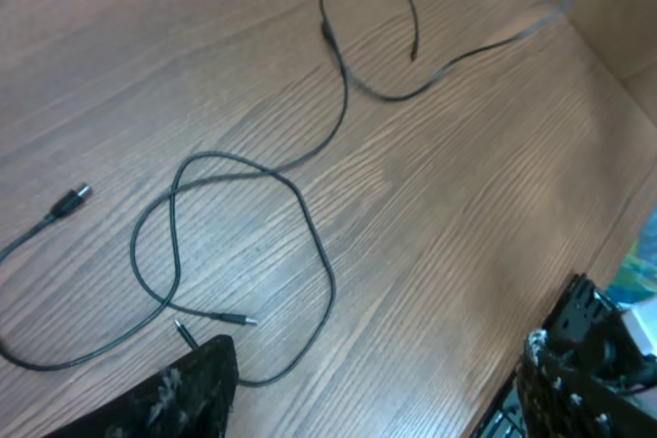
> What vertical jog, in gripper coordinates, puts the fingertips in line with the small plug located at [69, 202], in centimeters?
The gripper's vertical error to the small plug located at [69, 202], expressed in its own frame, is 8.7 centimeters down.
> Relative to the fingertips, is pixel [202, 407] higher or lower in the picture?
In the picture, pixel [202, 407] appears lower than the fingertips.
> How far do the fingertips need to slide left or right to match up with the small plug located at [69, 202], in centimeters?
31.8 centimeters to the left to line up with the small plug located at [69, 202].
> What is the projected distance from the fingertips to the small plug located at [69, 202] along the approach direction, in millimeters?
Still 292 millimeters.
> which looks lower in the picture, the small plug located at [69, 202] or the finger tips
The finger tips are lower in the picture.
